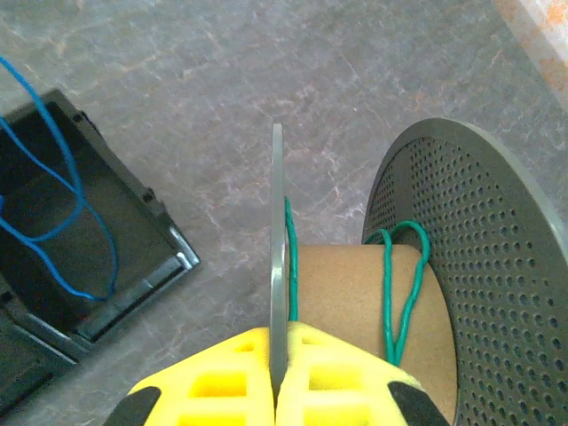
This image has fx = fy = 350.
Prompt: The spot at (411, 141) is how far from the camera?
Response: 0.158 meters

Prompt: Distance, the spot at (297, 142) to the spot at (144, 246)?
Response: 0.196 meters

Prompt: What distance is there between the spot at (411, 141) and the spot at (201, 219)?
Response: 0.240 meters

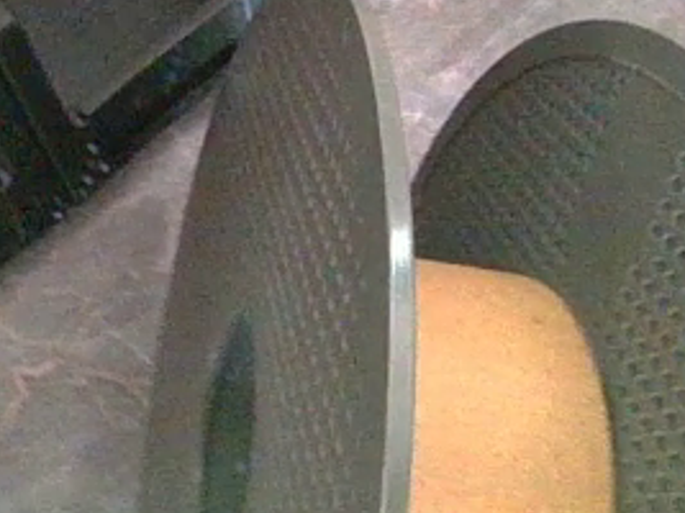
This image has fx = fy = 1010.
Prompt: The spot at (80, 475) is how far from the camera?
Response: 0.297 meters

Prompt: Distance, the spot at (642, 262) to the spot at (132, 137)?
Response: 0.155 meters

Prompt: What distance is there between the spot at (434, 78) and the spot at (116, 462)?
Response: 0.167 meters

